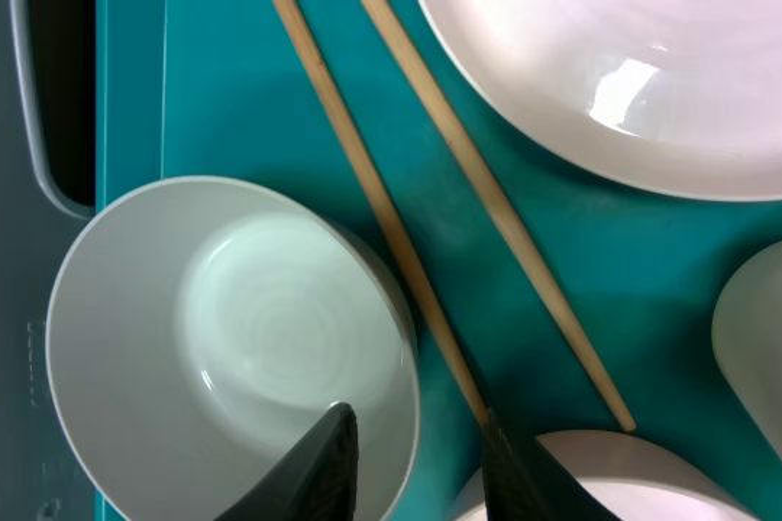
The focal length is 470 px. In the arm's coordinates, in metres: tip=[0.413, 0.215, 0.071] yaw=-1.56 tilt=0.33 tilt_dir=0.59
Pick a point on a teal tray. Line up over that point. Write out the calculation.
Teal tray: at (210, 110)
Going straight down, the gripper lands at: (456, 327)
Error right in the image ≈ -0.091 m
Error up in the image ≈ 0.076 m
Image right, in the arm's axes = (cos(yaw), sin(yaw)) = (cos(-1.56), sin(-1.56)) = (0.011, -1.000)
Image up, in the arm's axes = (-sin(yaw), cos(yaw)) = (1.000, 0.011)
Move = error right · image right + error up · image up = -0.091 · (0.011, -1.000) + 0.076 · (1.000, 0.011) = (0.075, 0.092) m
New position = tip + move = (0.413, 0.215) + (0.075, 0.092) = (0.488, 0.307) m
Distance to move = √(0.075² + 0.092²) = 0.119 m
Lined up before moving (within 0.02 m)? 0.119 ≥ 0.02, so no
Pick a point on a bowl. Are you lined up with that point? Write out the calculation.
Bowl: at (229, 324)
Going straight down, the gripper lands at: (456, 327)
Error right in the image ≈ -0.087 m
Error up in the image ≈ -0.005 m
Image right, in the arm's axes = (cos(yaw), sin(yaw)) = (cos(-1.56), sin(-1.56)) = (0.011, -1.000)
Image up, in the arm's axes = (-sin(yaw), cos(yaw)) = (1.000, 0.011)
Move = error right · image right + error up · image up = -0.087 · (0.011, -1.000) + (-0.005) · (1.000, 0.011) = (-0.006, 0.087) m
New position = tip + move = (0.413, 0.215) + (-0.006, 0.087) = (0.407, 0.302) m
Distance to move = √((-0.006)² + 0.087²) = 0.087 m
Lined up (within 0.02 m)? 0.087 ≥ 0.02, so no
